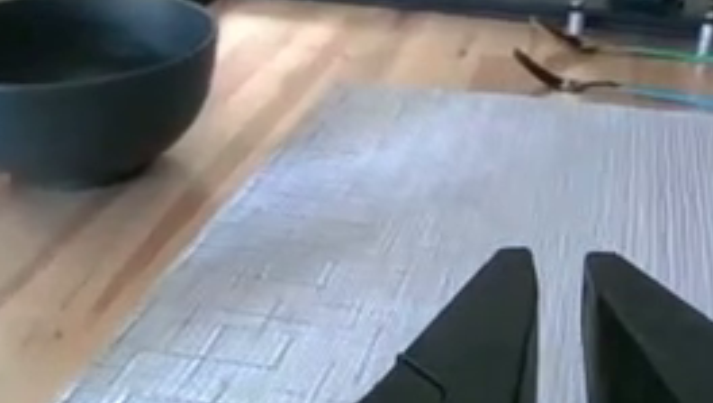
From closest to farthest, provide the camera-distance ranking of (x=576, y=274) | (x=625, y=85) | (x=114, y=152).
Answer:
(x=576, y=274), (x=114, y=152), (x=625, y=85)

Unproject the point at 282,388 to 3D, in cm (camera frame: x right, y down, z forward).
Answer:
(-2.8, 7.3, 36.0)

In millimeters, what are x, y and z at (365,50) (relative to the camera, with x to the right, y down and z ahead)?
(9, -121, 698)

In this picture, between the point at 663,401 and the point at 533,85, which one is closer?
the point at 663,401

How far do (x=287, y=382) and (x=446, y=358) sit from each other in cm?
29.5

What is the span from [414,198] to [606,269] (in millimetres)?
386

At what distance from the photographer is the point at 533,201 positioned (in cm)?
48.0

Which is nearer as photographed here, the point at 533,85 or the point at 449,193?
the point at 449,193

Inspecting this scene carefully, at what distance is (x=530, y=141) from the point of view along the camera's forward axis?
1.775ft

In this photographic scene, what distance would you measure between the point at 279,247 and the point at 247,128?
5.73 inches

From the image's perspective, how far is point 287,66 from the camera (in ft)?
2.176

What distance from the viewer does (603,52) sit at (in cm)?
68.3

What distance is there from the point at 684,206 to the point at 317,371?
0.755ft

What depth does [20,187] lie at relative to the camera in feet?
1.683

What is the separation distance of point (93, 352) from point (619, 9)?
51.7cm

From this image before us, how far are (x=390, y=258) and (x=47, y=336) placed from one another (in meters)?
0.154

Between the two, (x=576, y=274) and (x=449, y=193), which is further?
(x=449, y=193)

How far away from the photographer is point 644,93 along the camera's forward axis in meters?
0.608

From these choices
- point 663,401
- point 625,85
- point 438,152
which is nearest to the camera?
point 663,401

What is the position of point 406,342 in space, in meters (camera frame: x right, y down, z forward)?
(0.023, 0.060, 0.380)

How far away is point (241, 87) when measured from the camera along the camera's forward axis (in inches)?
24.91

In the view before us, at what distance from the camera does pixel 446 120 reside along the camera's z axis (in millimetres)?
573

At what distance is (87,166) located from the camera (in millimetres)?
468
